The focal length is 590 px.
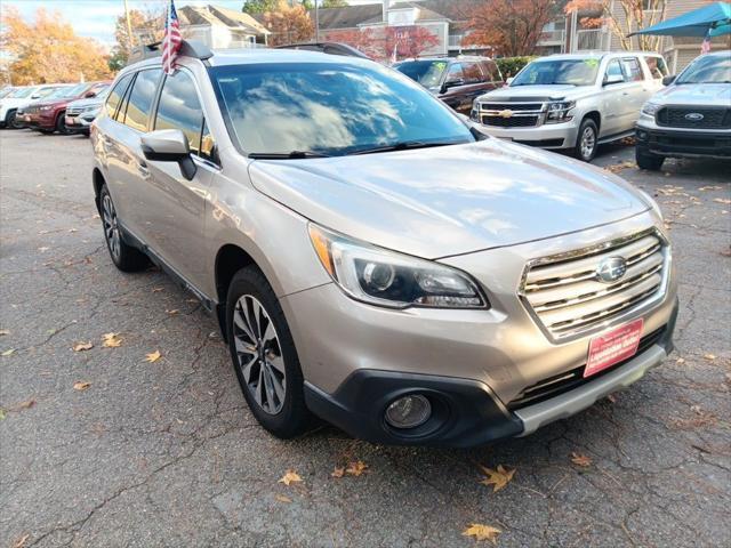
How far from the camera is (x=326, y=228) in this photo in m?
2.27

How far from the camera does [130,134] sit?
4.40 meters

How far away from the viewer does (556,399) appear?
7.47ft

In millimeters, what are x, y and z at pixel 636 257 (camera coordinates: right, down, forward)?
(1136, -69, 2482)

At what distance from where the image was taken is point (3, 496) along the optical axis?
253cm

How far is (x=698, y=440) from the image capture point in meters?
2.71

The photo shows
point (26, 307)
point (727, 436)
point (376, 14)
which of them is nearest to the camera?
point (727, 436)

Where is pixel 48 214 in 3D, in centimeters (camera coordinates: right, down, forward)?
(-436, -82, 815)

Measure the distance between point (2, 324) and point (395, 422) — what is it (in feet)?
11.5

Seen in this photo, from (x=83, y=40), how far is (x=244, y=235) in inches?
2334

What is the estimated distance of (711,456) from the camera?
260 cm

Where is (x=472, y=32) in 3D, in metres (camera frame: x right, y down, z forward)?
(6.52, -14.75, 36.19)

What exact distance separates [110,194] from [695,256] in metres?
5.12

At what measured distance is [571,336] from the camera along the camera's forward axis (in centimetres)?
221

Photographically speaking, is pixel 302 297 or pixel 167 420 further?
pixel 167 420

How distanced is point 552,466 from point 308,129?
2.05m

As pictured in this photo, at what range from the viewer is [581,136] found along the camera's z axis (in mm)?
9727

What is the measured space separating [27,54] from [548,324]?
58.3 m

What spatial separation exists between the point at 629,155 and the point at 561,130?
2.50 m

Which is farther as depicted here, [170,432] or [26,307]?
[26,307]

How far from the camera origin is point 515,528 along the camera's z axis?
225cm

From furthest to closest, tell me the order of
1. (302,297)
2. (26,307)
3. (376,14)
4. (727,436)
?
(376,14) → (26,307) → (727,436) → (302,297)
